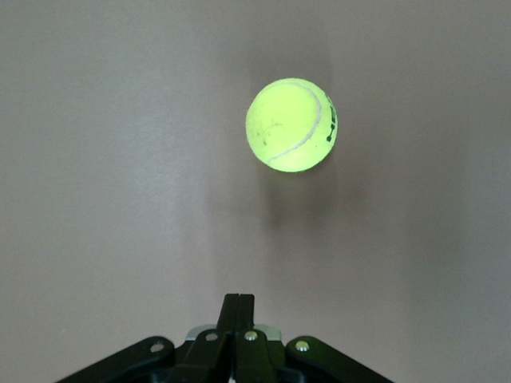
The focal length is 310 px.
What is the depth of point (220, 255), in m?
0.267
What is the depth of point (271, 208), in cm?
26.4
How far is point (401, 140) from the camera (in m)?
0.264
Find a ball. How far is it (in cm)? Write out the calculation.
Position in the image: (291, 116)
Opposite edges: (291, 78), (291, 171)
Size in pixels = 171 - 78 = 93 px
Physical size ~ 6.3 cm
Depth = focal length * physical size / size in pixels = 310 * 6.3 / 93 = 21.0 cm
